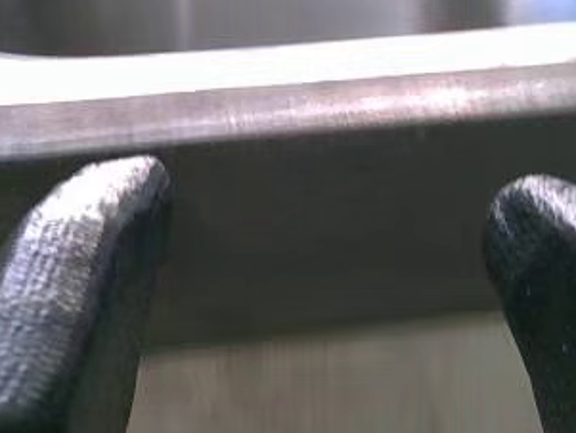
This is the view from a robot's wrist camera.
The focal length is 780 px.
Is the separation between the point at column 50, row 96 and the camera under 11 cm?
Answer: No.
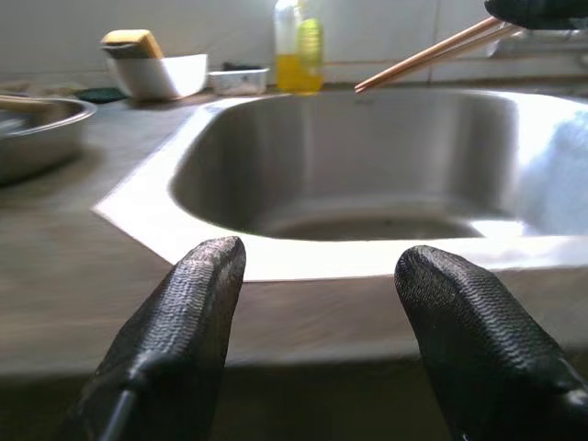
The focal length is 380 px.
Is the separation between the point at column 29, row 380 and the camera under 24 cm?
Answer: Yes.
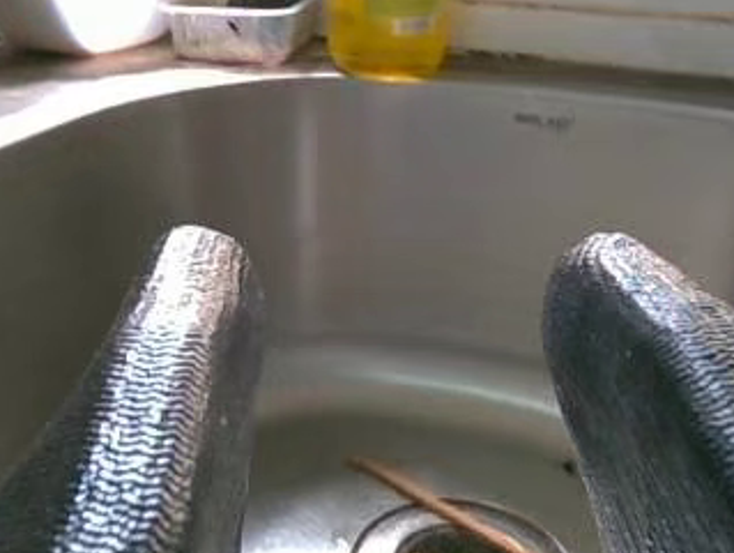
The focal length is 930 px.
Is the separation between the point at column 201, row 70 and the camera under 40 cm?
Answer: No.
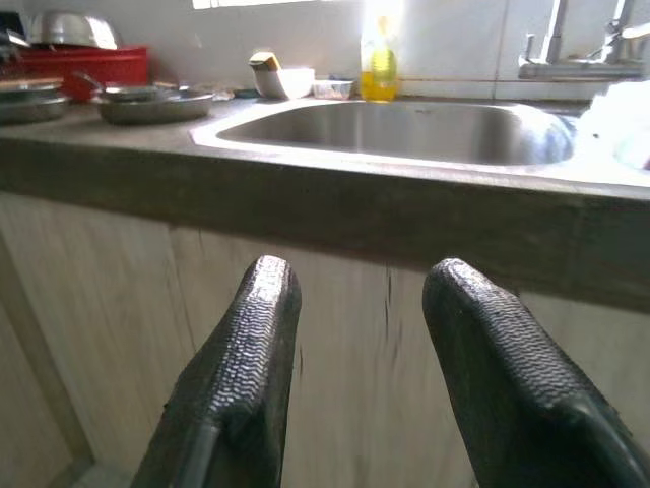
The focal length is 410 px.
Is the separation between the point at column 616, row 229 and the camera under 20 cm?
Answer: No.
